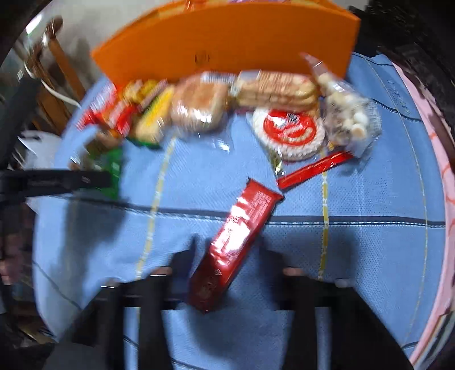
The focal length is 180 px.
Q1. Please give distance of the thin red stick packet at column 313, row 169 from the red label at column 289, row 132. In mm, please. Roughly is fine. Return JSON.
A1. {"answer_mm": 38}

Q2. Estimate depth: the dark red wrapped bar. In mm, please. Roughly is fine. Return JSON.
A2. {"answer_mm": 123}

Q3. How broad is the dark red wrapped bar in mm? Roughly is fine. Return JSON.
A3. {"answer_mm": 27}

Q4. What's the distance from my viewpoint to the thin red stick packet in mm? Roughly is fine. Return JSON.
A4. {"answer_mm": 132}

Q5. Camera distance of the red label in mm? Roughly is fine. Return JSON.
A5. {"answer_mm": 138}

